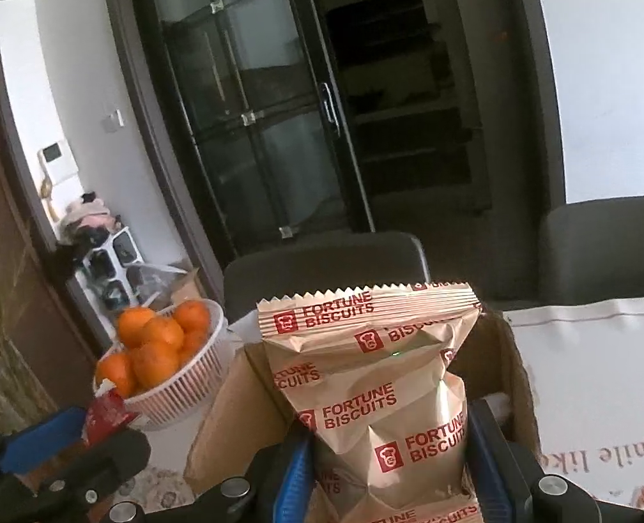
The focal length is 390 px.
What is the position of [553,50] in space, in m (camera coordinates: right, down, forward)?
(0.664, -0.683, 0.932)

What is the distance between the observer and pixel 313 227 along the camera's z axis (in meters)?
1.65

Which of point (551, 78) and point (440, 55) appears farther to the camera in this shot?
point (440, 55)

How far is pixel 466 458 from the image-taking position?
0.298ft

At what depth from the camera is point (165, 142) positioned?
1.59m

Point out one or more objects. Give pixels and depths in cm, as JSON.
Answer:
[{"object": "box", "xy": [227, 426], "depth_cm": 29.7}, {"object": "orange basket", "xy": [182, 379], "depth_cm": 50.4}]

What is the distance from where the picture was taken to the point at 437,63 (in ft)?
4.37

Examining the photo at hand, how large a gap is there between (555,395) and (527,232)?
128.9cm

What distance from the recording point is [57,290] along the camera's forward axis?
1.73 meters

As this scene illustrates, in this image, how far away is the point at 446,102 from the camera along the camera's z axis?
1399mm

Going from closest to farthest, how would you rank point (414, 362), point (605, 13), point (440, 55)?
point (414, 362) < point (605, 13) < point (440, 55)

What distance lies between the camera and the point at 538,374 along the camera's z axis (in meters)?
0.39

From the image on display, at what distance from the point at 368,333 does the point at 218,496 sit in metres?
0.06

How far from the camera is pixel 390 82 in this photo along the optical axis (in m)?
1.43

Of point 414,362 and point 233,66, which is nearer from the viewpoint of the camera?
point 414,362

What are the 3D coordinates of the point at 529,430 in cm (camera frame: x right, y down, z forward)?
(11.5, 9.4, 18.4)

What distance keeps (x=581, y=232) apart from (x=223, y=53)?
56.45 inches

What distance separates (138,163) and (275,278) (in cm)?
131.5
